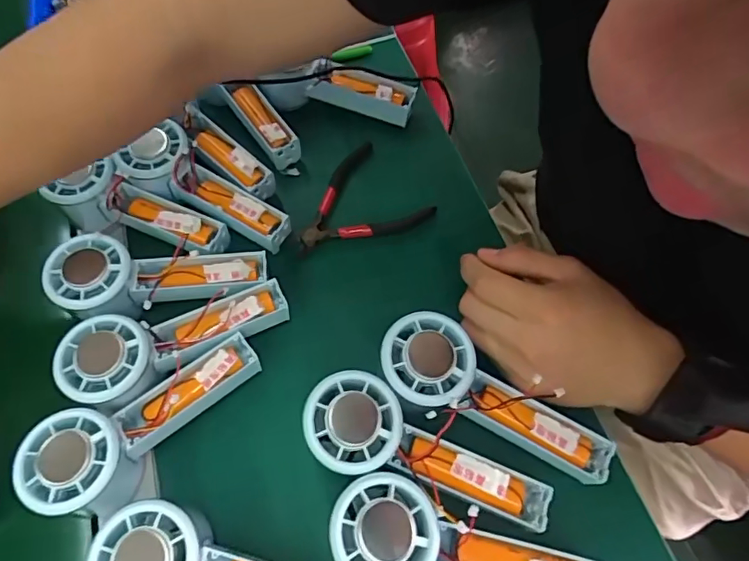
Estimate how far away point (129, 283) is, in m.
0.351
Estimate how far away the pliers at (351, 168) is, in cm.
41.9
